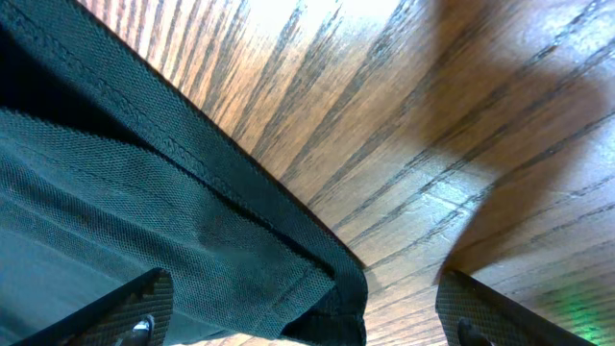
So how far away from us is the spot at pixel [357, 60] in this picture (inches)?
2.5
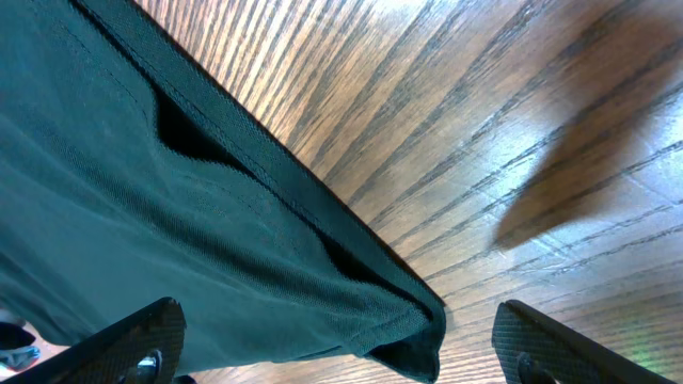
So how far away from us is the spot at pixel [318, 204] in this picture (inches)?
4.8
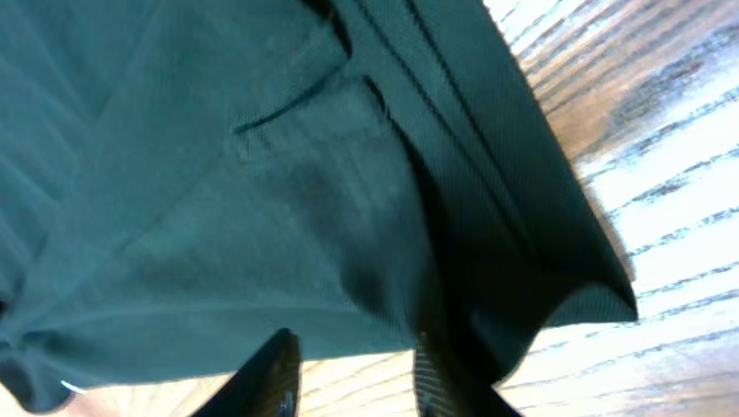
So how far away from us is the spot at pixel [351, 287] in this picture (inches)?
5.1
